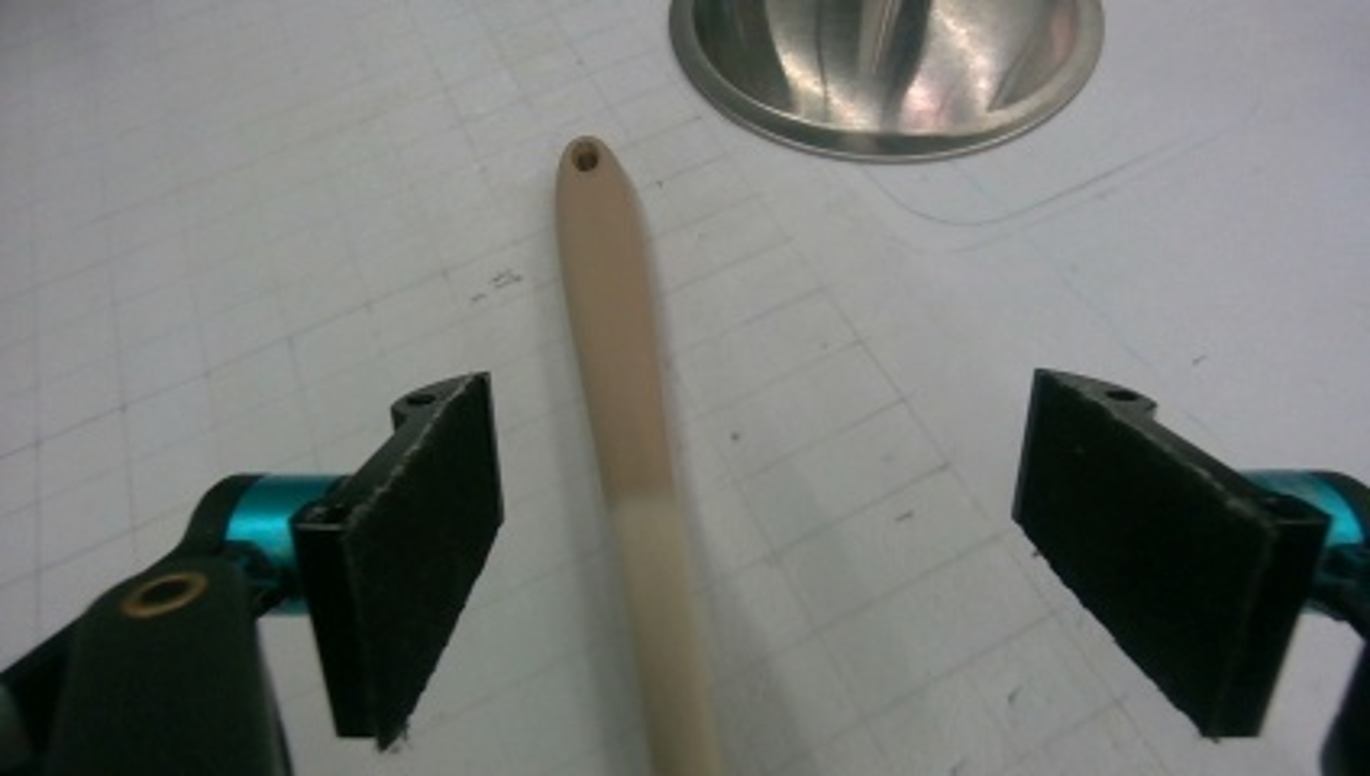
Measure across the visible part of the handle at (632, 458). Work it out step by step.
Real size ~ 1.8 cm
Endpoints: (599, 464), (672, 452)
Apparent size = sqrt((672 - 599)**2 + (464 - 452)**2) = 74 px
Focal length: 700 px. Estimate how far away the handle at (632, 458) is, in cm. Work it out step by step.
Distance = focal length * real size / apparent size = 700 * 1.8 / 74 = 17.0 cm
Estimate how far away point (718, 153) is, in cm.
21.9
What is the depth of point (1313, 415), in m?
0.16
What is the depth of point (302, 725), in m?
0.15
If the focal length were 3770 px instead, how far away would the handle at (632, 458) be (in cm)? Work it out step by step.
Distance = focal length * real size / apparent size = 3770 * 1.8 / 74 = 91.7 cm
